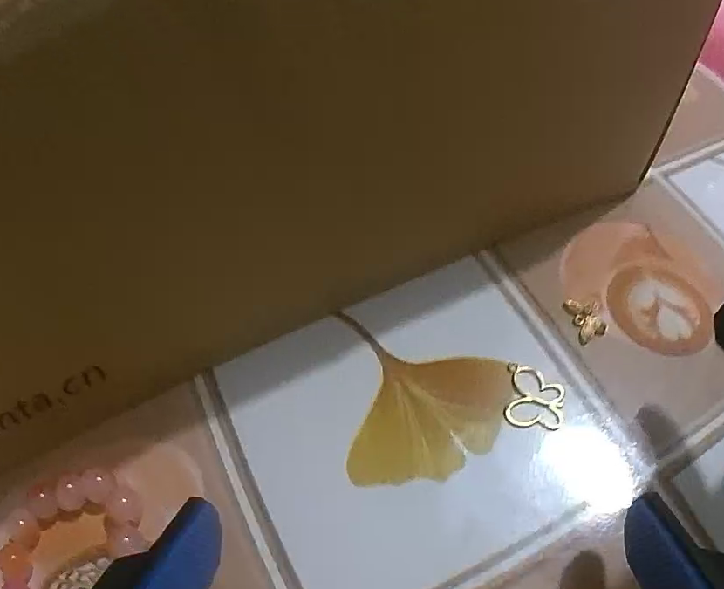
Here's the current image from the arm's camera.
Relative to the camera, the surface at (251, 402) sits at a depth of 14.0 centimetres.
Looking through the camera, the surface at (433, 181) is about 13.4 centimetres away.
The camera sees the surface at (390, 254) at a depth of 14.9 centimetres.
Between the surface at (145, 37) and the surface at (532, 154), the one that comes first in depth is the surface at (145, 37).
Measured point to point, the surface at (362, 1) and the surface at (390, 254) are 7.6 centimetres apart.
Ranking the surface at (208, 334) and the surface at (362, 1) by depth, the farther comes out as the surface at (208, 334).
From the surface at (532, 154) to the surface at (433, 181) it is 3.4 centimetres.
